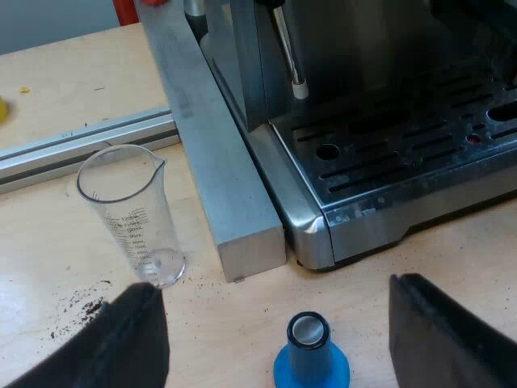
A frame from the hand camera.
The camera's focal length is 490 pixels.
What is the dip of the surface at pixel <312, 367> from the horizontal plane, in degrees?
89 deg
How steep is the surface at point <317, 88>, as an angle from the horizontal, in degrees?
87 deg
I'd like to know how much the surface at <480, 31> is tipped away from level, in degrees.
90 deg
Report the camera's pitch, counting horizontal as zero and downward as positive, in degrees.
47 deg
